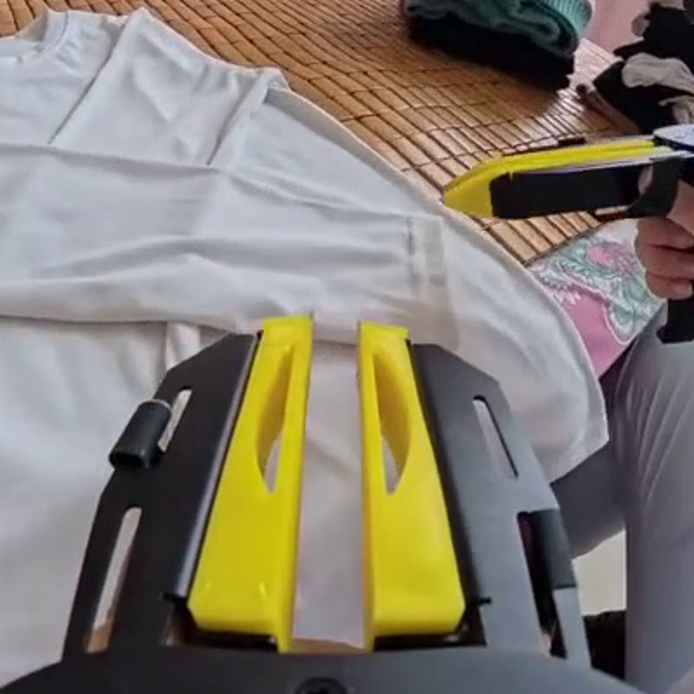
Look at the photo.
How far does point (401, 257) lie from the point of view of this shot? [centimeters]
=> 30.1 cm.
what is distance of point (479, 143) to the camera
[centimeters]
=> 45.4 cm, roughly.
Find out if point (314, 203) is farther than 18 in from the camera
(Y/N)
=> N.
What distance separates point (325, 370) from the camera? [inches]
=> 9.7 in or so.
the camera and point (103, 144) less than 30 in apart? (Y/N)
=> Y.
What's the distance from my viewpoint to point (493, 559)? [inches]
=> Somewhere near 2.7 in.
